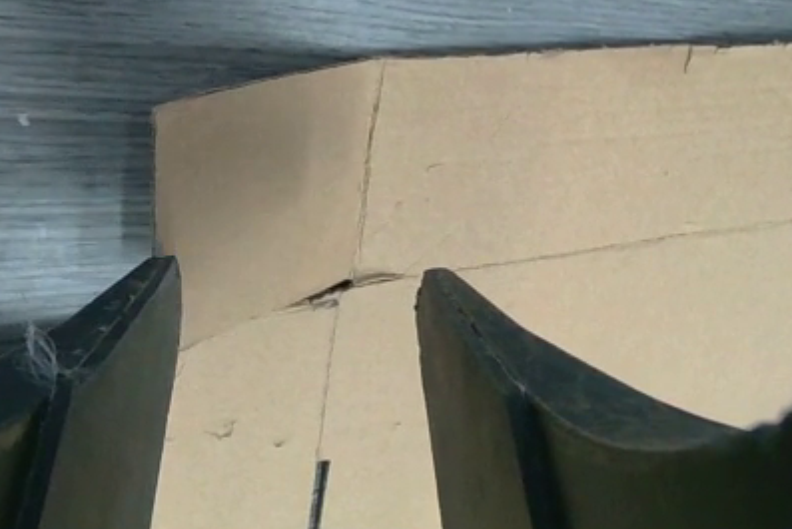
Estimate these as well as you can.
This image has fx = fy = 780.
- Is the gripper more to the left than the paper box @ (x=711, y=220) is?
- yes
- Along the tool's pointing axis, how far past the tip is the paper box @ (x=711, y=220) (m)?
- 0.066 m
